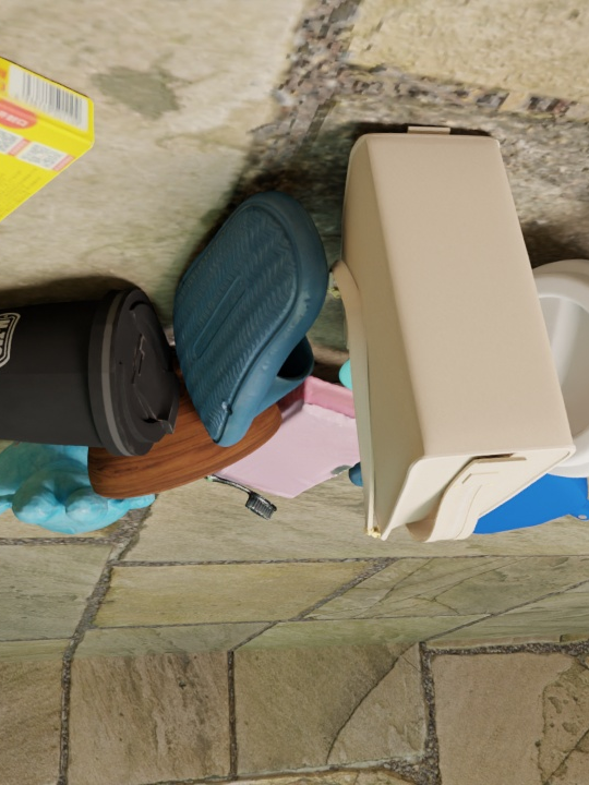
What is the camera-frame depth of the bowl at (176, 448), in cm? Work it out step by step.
Opposite edges: (101, 496), (276, 404)
Real size parallel to the image plane: about 14.5 cm
Size in pixels = sqrt((276 - 101)^2 + (496 - 404)^2) = 198 px
Focal length: about 1000 px
Depth = focal length * real size / size in pixels = 1000 * 14.5 / 198 = 73.2 cm
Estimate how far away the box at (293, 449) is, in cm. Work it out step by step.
Opposite edges: (351, 391), (259, 492)
Real size parallel to the image plane: about 11.6 cm
Size in pixels = sqrt((351 - 259)^2 + (492 - 391)^2) = 137 px
Depth = focal length * real size / size in pixels = 1000 * 11.6 / 137 = 84.7 cm
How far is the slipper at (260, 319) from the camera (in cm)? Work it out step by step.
Opposite edges: (244, 200), (244, 436)
Real size parallel to the image plane: about 14.2 cm
Size in pixels = 436 - 200 = 236 px
Depth = focal length * real size / size in pixels = 1000 * 14.2 / 236 = 60.2 cm
